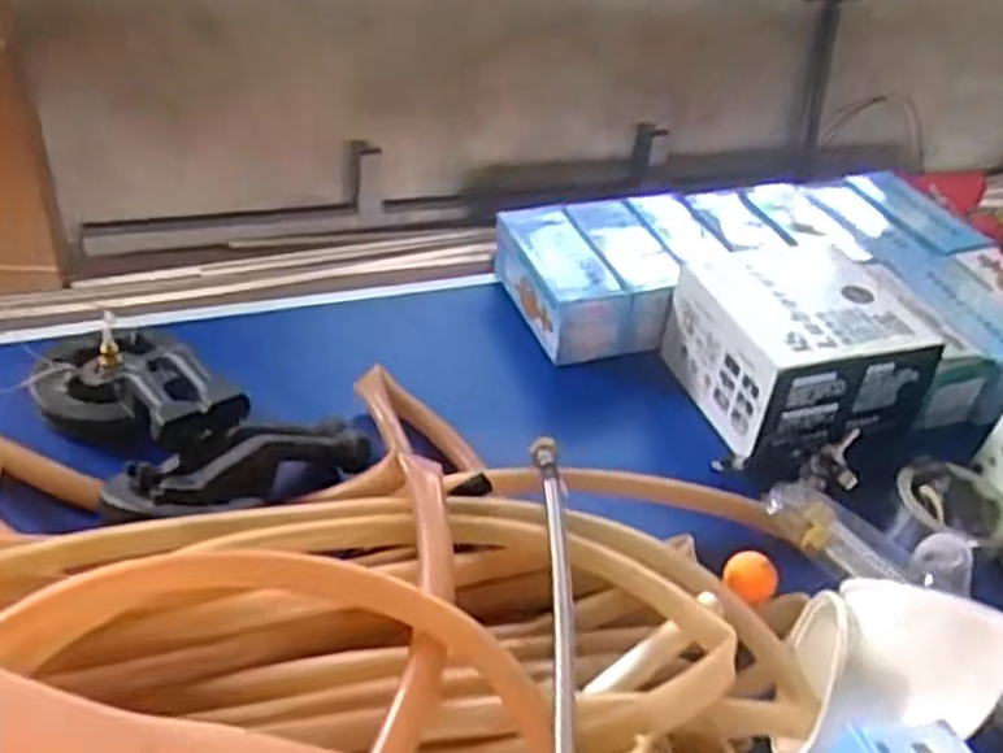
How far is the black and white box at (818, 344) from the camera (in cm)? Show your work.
Opposite edges: (660, 351), (943, 351)
Actual span ≈ 26.9 cm
Span in the image = 943 − 660 = 283 px
Focal length ≈ 990 px
Distance = focal length × actual span / span in the image = 990 × 26.9 / 283 = 94.1 cm
